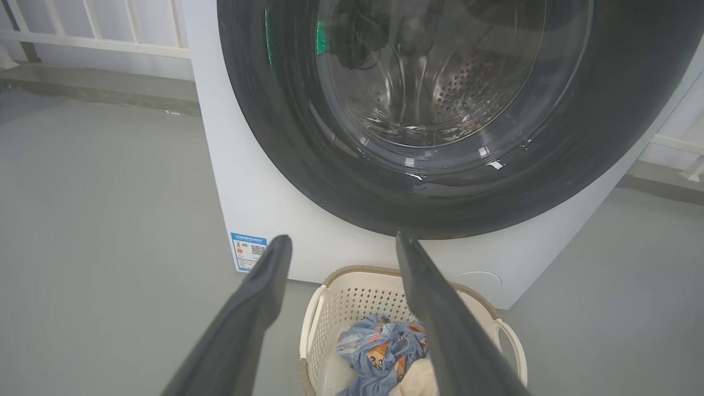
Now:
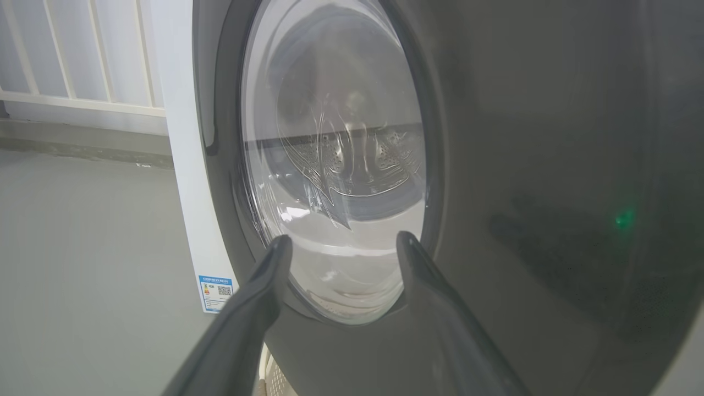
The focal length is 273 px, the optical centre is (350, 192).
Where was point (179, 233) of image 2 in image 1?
[210, 185]
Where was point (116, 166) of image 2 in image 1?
[146, 113]
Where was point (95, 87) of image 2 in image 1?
[121, 26]
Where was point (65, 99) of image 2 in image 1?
[91, 40]
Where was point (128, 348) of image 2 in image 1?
[159, 304]
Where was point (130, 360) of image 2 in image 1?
[161, 316]
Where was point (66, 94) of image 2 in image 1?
[92, 35]
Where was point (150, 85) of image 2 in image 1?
[177, 23]
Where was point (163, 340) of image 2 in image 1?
[194, 297]
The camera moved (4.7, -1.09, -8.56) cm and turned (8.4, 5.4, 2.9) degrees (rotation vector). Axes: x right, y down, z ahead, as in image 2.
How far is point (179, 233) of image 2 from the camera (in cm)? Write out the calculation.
Same point in image 1: (210, 185)
Lens distortion: small
Without the rotation = (210, 185) rotated by (-8.4, -5.4, -2.9) degrees = (175, 234)
Shift in x = 175 - 179 = -4 px, too small to triangulate
Estimated depth ≈ 79.5 cm
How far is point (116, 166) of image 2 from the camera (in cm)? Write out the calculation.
Same point in image 1: (146, 113)
Lens distortion: small
Without the rotation = (146, 113) rotated by (-8.4, -5.4, -2.9) degrees = (107, 162)
Shift in x = 107 - 116 = -9 px, too small to triangulate
Estimated depth ≈ 104.9 cm
